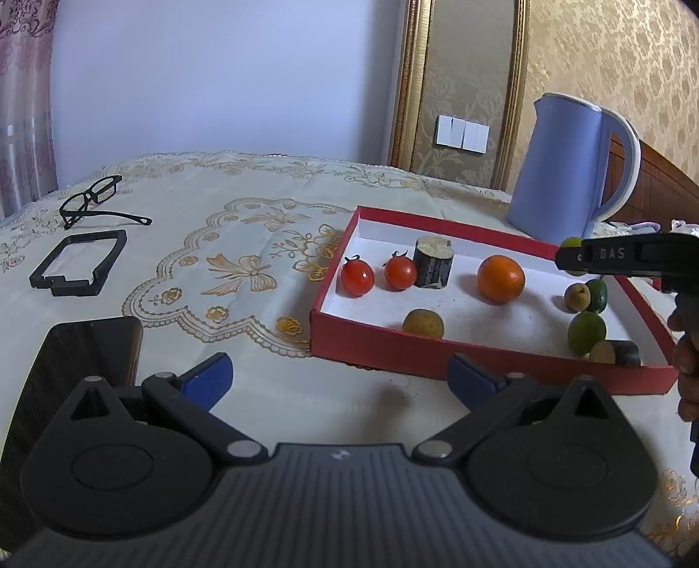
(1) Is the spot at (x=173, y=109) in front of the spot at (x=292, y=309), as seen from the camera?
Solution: no
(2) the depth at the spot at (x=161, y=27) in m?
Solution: 0.676
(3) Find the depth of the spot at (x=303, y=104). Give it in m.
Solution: 0.875
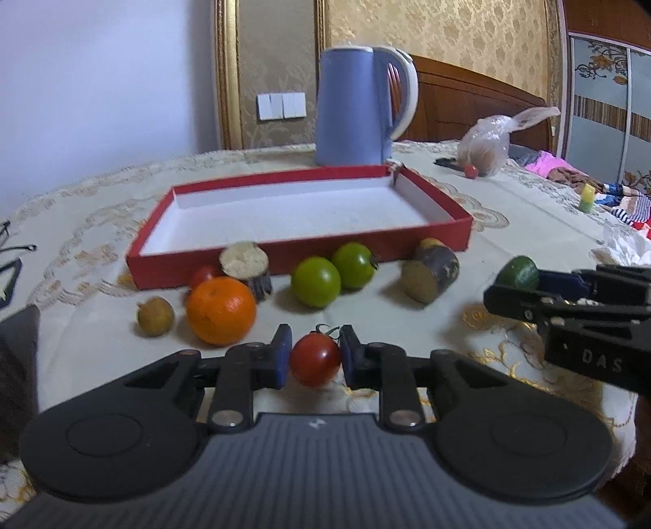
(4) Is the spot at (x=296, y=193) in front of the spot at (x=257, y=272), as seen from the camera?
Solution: no
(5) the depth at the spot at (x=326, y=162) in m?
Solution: 0.544
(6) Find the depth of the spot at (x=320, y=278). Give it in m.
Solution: 0.200
